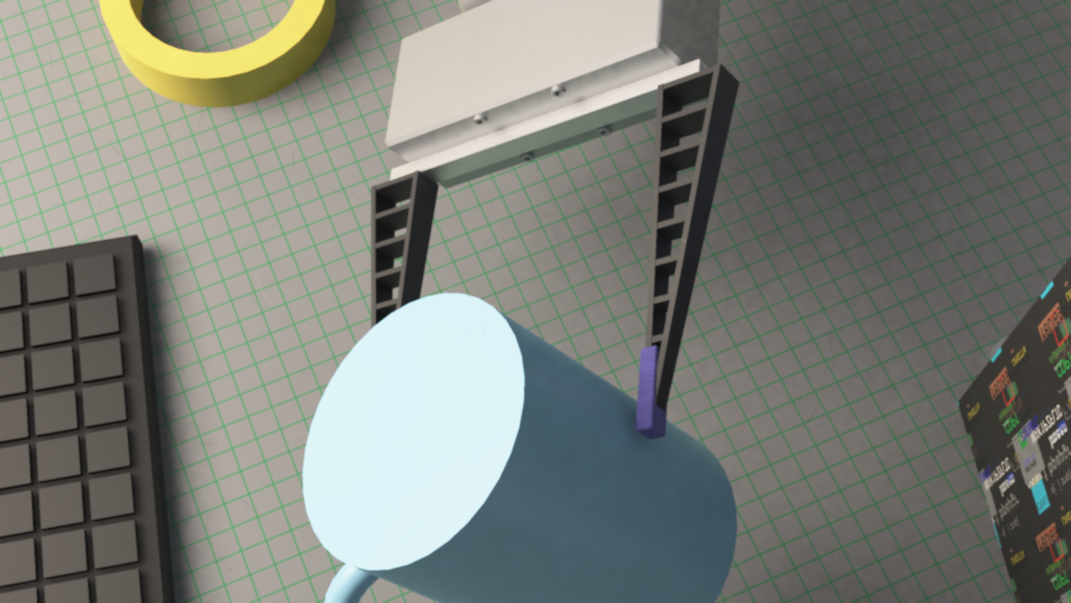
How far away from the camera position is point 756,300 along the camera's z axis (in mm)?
616

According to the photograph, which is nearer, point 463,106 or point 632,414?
point 632,414

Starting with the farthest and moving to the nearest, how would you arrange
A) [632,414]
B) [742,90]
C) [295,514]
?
1. [742,90]
2. [295,514]
3. [632,414]

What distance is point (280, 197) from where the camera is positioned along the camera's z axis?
24.99 inches

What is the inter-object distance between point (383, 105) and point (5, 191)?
16.7cm

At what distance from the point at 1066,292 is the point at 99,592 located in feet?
1.180

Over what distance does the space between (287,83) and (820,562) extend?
0.308 m

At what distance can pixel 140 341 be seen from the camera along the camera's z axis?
593 millimetres

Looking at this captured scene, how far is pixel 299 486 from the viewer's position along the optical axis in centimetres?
58.3

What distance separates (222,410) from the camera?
1.955ft

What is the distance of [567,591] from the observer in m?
0.417

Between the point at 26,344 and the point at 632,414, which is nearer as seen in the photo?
the point at 632,414

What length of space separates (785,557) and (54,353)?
29.9 centimetres

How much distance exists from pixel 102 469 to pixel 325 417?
0.173 metres

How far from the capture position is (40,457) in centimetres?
57.0

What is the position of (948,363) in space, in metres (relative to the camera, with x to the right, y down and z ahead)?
(0.169, 0.025, 0.604)

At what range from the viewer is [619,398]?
17.23 inches

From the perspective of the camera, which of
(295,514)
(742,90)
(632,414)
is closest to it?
(632,414)

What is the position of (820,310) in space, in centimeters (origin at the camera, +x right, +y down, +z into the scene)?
(11.9, 0.4, 61.4)

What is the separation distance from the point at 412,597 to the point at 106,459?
0.425ft

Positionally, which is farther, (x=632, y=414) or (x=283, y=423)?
(x=283, y=423)

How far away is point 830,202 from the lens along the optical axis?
2.080 ft

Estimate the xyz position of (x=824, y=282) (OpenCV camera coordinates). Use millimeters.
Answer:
(121, -8, 619)
